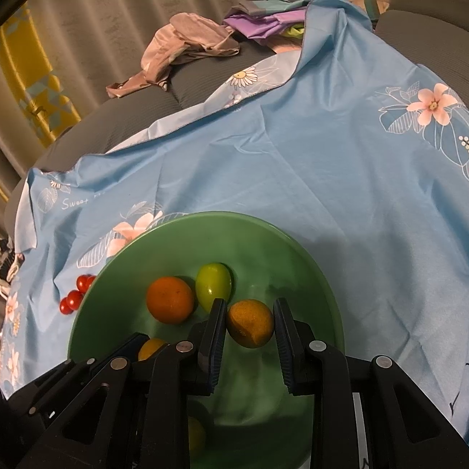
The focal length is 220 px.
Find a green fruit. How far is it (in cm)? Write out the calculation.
Position in the image: (214, 277)
Edge pixels: (195, 290), (231, 284)
Span in pixels = sqrt((231 - 195)^2 + (290 - 284)^2) = 36 px
Physical span ≈ 3.3 cm
Depth = focal length * physical span / span in pixels = 220 * 3.3 / 36 = 20.2 cm
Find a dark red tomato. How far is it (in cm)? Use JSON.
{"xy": [75, 297], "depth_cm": 25.1}
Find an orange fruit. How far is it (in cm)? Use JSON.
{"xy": [170, 297], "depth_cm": 18.6}
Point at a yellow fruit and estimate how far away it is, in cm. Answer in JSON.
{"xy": [250, 319], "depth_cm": 10.8}
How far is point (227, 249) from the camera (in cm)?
19.0
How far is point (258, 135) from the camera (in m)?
0.364
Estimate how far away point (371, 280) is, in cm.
17.6
